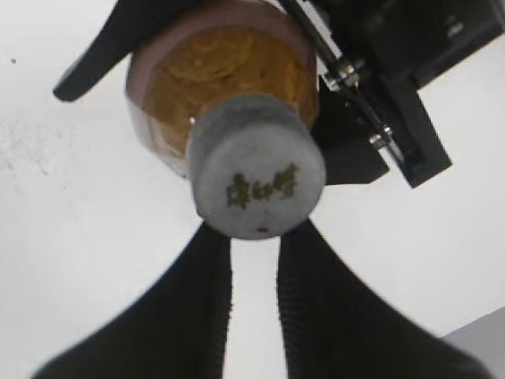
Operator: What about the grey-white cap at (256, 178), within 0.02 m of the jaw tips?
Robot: nope
